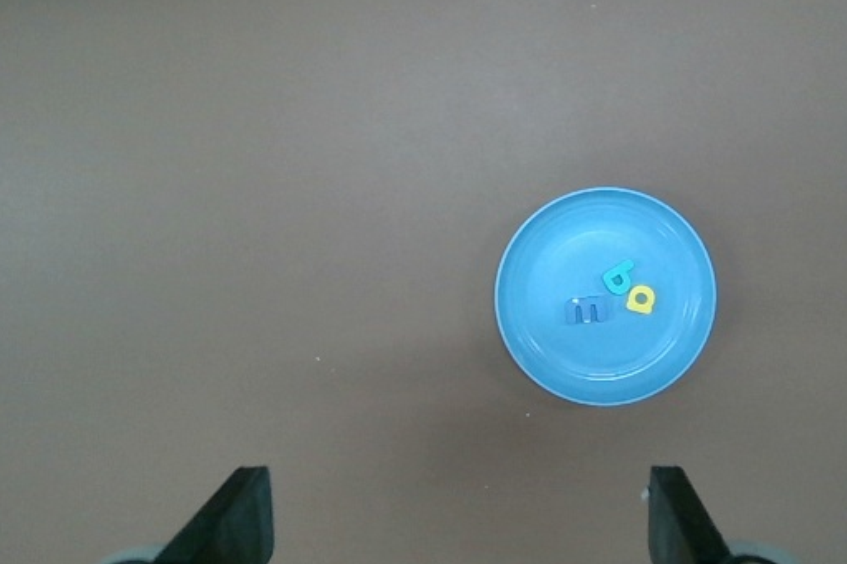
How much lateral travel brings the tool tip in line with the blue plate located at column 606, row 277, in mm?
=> right 104
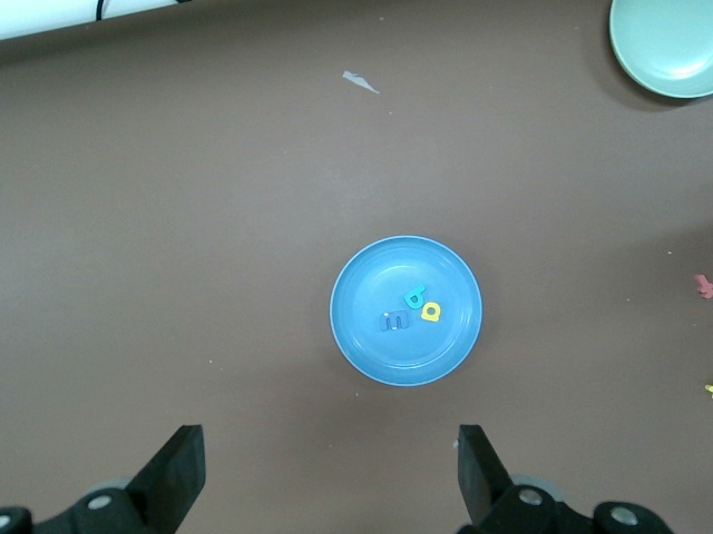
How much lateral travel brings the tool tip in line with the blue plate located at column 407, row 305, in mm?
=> right 72
